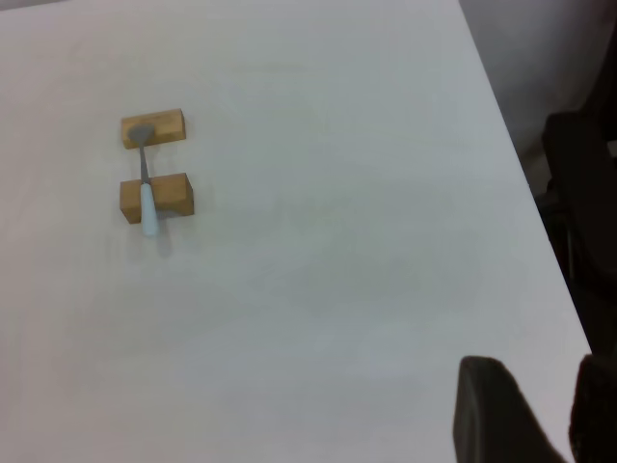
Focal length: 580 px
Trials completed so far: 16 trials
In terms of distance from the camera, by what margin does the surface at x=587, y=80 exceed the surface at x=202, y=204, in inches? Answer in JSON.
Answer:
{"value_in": 18.5}
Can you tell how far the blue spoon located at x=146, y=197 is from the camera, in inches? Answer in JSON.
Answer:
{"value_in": 20.9}
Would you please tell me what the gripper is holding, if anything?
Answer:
Nothing
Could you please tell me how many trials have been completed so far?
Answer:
16 trials
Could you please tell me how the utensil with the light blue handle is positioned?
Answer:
It is lying across two wooden blocks.
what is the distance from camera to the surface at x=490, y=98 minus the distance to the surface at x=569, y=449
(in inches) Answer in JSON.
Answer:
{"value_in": 6.8}
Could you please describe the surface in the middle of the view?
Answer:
It is a plain, smooth, whitish tabletop.
